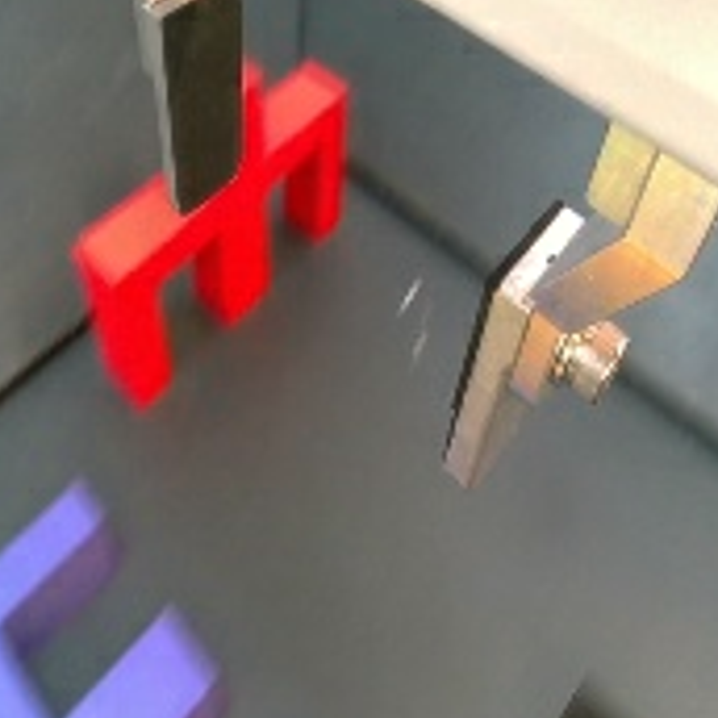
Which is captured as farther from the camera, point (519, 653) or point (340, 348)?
point (340, 348)

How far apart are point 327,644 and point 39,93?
0.258 metres

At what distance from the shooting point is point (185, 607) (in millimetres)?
276

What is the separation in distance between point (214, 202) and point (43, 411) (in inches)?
4.78

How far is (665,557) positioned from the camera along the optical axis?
0.309m

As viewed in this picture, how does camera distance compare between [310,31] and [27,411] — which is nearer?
[27,411]

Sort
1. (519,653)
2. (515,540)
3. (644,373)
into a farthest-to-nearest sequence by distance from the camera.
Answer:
(644,373) → (515,540) → (519,653)

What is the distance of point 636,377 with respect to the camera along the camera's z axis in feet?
1.168

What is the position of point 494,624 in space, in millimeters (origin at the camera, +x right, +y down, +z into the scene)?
(58, 86, 286)

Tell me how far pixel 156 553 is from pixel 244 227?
5.13 inches

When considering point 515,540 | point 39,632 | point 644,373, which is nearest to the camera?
point 39,632

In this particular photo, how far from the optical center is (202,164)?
0.596 feet

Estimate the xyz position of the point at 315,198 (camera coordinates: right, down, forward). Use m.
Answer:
(-0.026, -0.069, 0.384)

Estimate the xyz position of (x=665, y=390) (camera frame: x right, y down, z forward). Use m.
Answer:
(0.155, 0.013, 0.350)

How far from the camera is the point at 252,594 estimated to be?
0.924 feet

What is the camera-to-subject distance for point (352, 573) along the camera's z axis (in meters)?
0.291

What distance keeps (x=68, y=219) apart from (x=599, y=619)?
301 millimetres

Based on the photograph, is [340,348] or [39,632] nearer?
[39,632]

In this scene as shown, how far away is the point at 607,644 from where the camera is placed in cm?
28.5

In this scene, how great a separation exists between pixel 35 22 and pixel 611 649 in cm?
36.0

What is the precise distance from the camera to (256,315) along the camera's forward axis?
367mm

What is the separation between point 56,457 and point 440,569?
19.1 centimetres

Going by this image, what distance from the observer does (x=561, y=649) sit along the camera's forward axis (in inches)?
11.12
